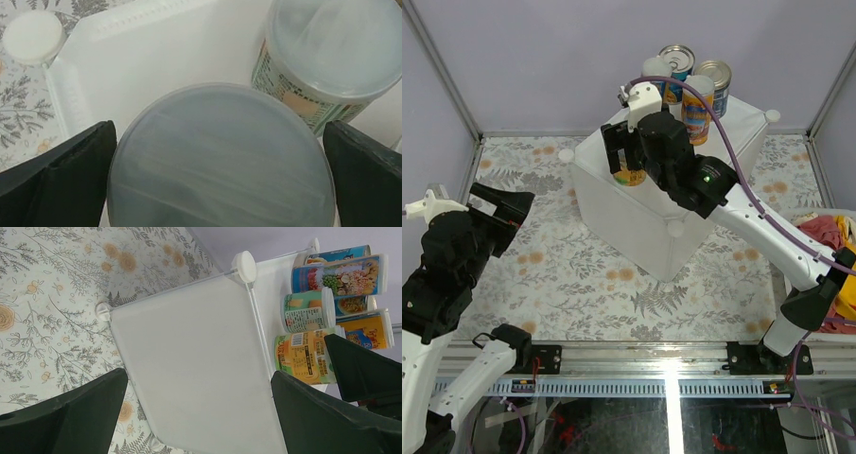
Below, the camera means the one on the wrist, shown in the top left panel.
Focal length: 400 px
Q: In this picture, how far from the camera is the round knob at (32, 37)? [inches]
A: approximately 9.4 inches
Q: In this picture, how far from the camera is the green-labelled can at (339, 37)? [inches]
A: approximately 7.0 inches
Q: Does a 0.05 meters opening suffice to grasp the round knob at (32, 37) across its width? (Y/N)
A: Y
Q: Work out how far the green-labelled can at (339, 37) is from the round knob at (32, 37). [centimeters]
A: approximately 17.7 centimeters
